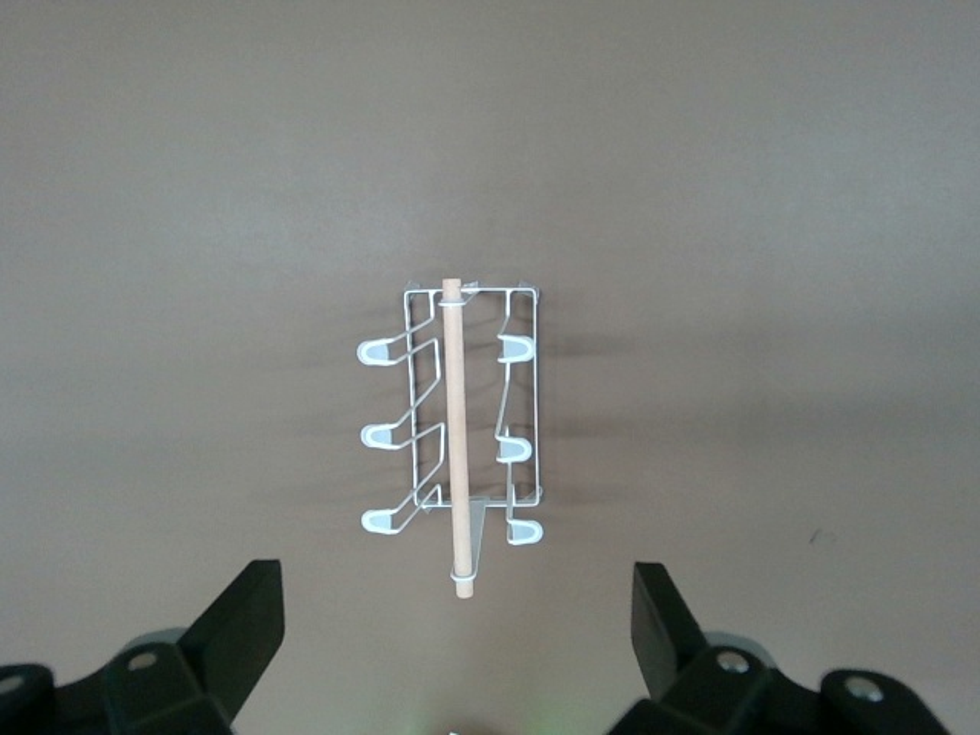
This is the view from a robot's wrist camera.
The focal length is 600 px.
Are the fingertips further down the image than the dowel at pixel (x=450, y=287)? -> Yes
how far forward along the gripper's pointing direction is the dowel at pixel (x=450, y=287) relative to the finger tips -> 27.3 centimeters
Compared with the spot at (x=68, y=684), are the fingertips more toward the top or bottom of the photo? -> Top
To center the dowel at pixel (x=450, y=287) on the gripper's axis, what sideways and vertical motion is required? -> Left 2.2 centimeters / up 10.1 centimeters
